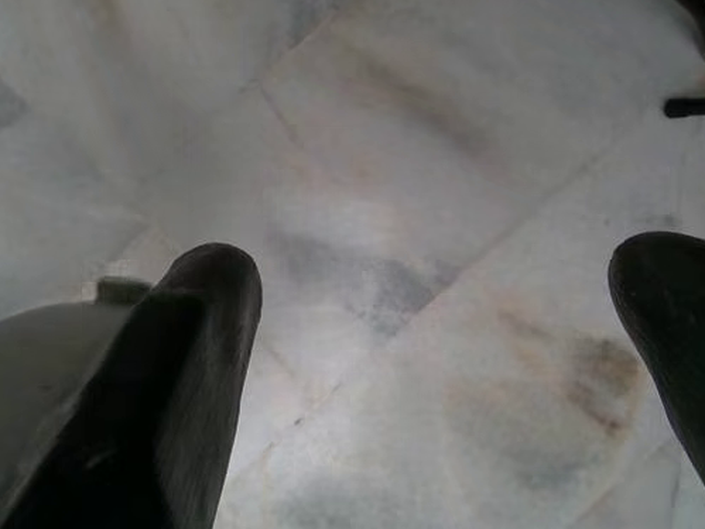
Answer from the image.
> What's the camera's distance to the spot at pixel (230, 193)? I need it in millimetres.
612 millimetres
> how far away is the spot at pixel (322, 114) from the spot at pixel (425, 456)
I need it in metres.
0.399 metres
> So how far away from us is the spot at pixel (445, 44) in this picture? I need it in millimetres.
631 millimetres
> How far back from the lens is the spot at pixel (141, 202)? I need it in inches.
23.7 inches
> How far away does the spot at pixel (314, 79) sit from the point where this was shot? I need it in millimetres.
617 millimetres
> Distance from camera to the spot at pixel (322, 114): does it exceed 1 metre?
no
